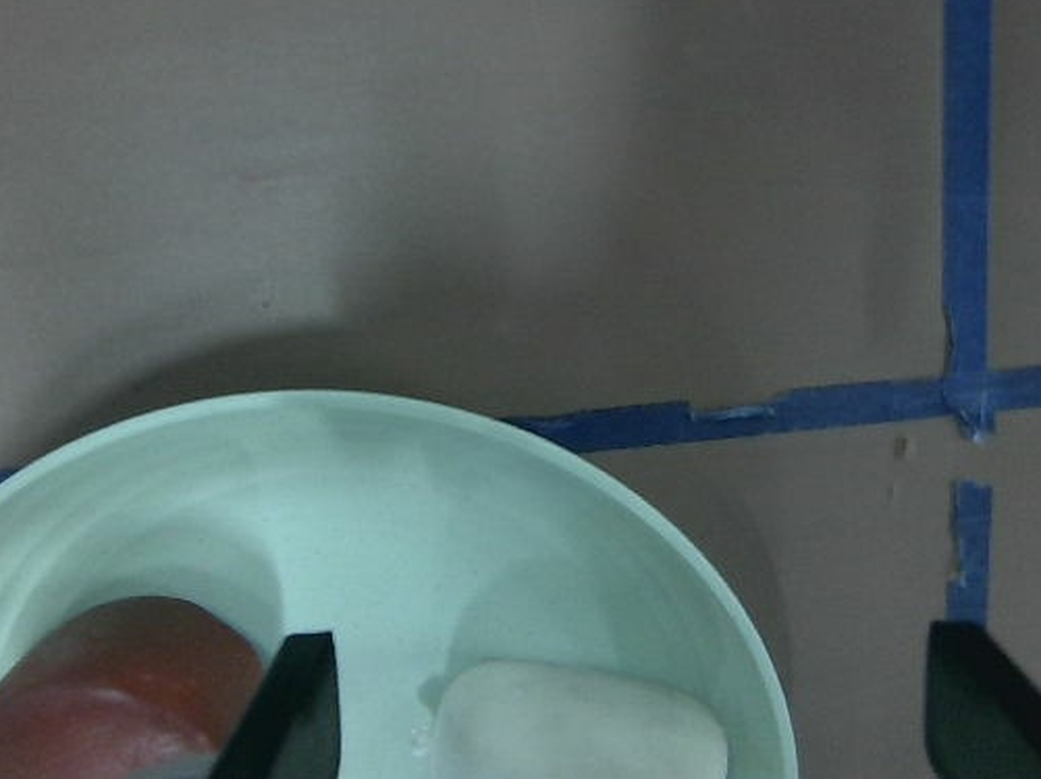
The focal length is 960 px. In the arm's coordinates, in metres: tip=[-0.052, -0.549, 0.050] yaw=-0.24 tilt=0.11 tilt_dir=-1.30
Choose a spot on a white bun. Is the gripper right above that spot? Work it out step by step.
White bun: at (586, 746)
Where the gripper would land: (598, 536)
Error right in the image ~ -0.005 m
Error up in the image ~ -0.038 m
Image right, in the arm's axes = (cos(yaw), sin(yaw)) = (cos(-0.24), sin(-0.24)) = (0.971, -0.238)
Image up, in the arm's axes = (-sin(yaw), cos(yaw)) = (0.238, 0.971)
Move = error right * image right + error up * image up = -0.005 * (0.971, -0.238) + (-0.038) * (0.238, 0.971) = (-0.014, -0.036) m
New position = tip + move = (-0.052, -0.549) + (-0.014, -0.036) = (-0.066, -0.585) m
Length of the move = sqrt((-0.014)**2 + (-0.036)**2) = 0.039 m
Lined up (within 0.02 m)? 0.039 >= 0.02, so no
